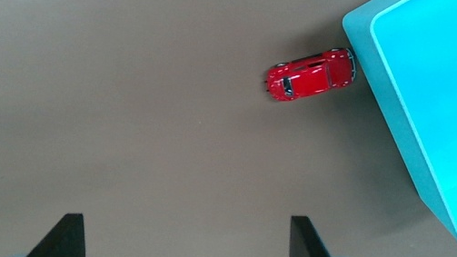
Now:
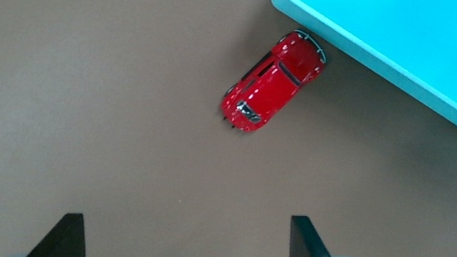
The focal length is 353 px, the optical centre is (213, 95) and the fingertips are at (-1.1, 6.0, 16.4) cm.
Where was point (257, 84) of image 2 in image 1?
[303, 71]
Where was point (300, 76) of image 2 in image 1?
[333, 81]
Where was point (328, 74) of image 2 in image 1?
[348, 90]
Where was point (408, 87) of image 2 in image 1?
[396, 125]
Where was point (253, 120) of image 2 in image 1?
[284, 93]
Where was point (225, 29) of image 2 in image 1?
[300, 21]
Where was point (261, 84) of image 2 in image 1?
[305, 73]
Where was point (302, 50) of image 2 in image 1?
[343, 64]
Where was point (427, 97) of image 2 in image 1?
[405, 138]
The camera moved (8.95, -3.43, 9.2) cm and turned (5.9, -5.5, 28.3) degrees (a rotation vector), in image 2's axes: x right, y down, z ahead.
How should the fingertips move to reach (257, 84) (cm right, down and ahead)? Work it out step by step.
In image 1: (303, 71)
Lens distortion: small
Corrected for the turn = (303, 71) rotated by (-5.9, 5.5, -28.3) degrees = (324, 57)
Parallax in x = 324 - 257 = 67 px
Pixels from centre = 324 - 213 = 111 px
Depth = (focal length * move right - pixels from centre * move ahead) / parallax = (353 * 8.95 - 111 * 9.2) / 67 = (3159.35 - 1021.2) / 67 = 2138.15 / 67 = 31.9 cm
Right of the camera = (x - centre x) * depth / focal length = (257 - 213) * 31.9 / 353 = 4.0 cm
Down from the camera = (y - centre y) * depth / focal length = (84 - 95) * 31.9 / 353 = -1.0 cm
Offset = (right, down, depth) - fingertips = (4.0, -1.0, 31.9) - (-1.1, 6.0, 16.4) = (5.1, -7.0, 15.5) cm
Is that point where the fingertips would close? no
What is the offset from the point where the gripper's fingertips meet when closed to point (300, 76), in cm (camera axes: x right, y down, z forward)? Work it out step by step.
In image 1: (333, 81)
Lens distortion: small
Corrected for the turn = (333, 81) rotated by (-5.9, 5.5, -28.3) degrees = (357, 51)
Parallax in x = 357 - 300 = 57 px
Pixels from centre = 357 - 213 = 144 px
Depth = (focal length * move right - pixels from centre * move ahead) / parallax = (353 * 8.95 - 144 * 9.2) / 57 = (3159.35 - 1324.8) / 57 = 1834.55 / 57 = 32.2 cm
Right of the camera = (x - centre x) * depth / focal length = (300 - 213) * 32.2 / 353 = 7.9 cm
Down from the camera = (y - centre y) * depth / focal length = (76 - 95) * 32.2 / 353 = -1.7 cm
Offset = (right, down, depth) - fingertips = (7.9, -1.7, 32.2) - (-1.1, 6.0, 16.4) = (9.0, -7.7, 15.8) cm
Is that point where the fingertips would close? no
